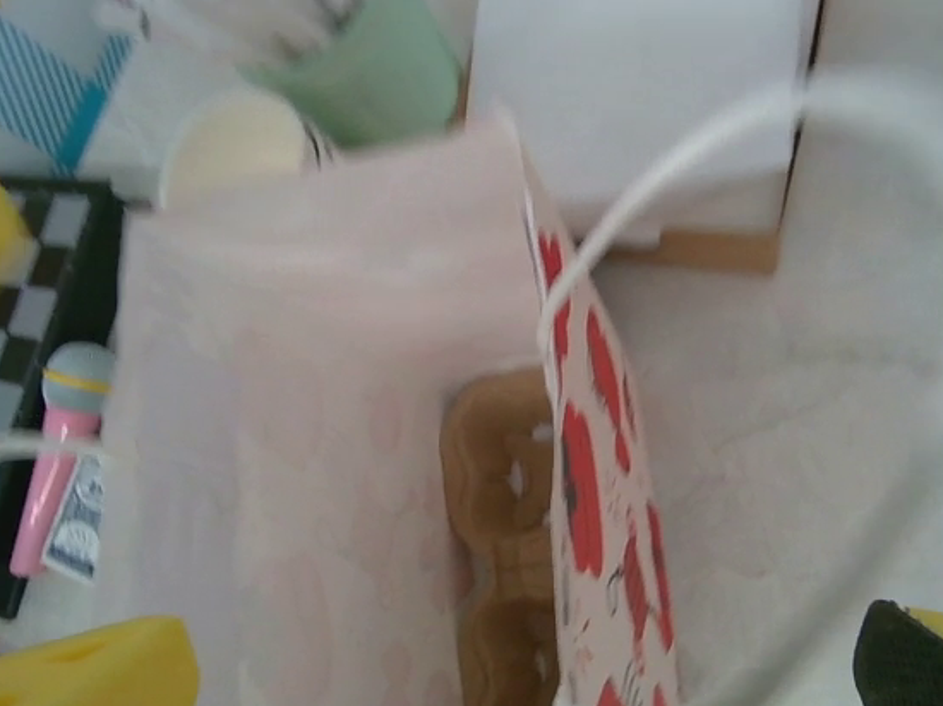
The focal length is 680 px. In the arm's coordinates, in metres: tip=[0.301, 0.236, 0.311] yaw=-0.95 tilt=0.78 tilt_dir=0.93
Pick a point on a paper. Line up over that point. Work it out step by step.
Paper: pixel (607, 67)
Spot straight below the gripper: (688, 602)
Error right in the picture ≈ -0.021 m
Error up in the picture ≈ 0.318 m
Picture right, in the arm's axes = (cos(yaw), sin(yaw)) = (cos(-0.95), sin(-0.95)) = (0.582, -0.813)
Picture up, in the arm's axes = (-sin(yaw), cos(yaw)) = (0.813, 0.582)
Move = error right * picture right + error up * picture up = -0.021 * (0.582, -0.813) + 0.318 * (0.813, 0.582) = (0.246, 0.202) m
Target = tip + move = (0.301, 0.236) + (0.246, 0.202) = (0.547, 0.438) m
Length of the move = sqrt(0.246^2 + 0.202^2) = 0.318 m
Already lined up (within 0.02 m)? 0.318 >= 0.02, so no
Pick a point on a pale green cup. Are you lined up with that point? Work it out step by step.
Pale green cup: pixel (383, 83)
Spot straight below the gripper: (688, 602)
Error right in the picture ≈ -0.134 m
Error up in the picture ≈ 0.277 m
Picture right, in the arm's axes = (cos(yaw), sin(yaw)) = (cos(-0.95), sin(-0.95)) = (0.582, -0.813)
Picture up, in the arm's axes = (-sin(yaw), cos(yaw)) = (0.813, 0.582)
Move = error right * picture right + error up * picture up = -0.134 * (0.582, -0.813) + 0.277 * (0.813, 0.582) = (0.147, 0.270) m
Target = tip + move = (0.301, 0.236) + (0.147, 0.270) = (0.448, 0.506) m
Length of the move = sqrt(0.147^2 + 0.270^2) = 0.307 m
Lined up (within 0.02 m)? 0.307 >= 0.02, so no
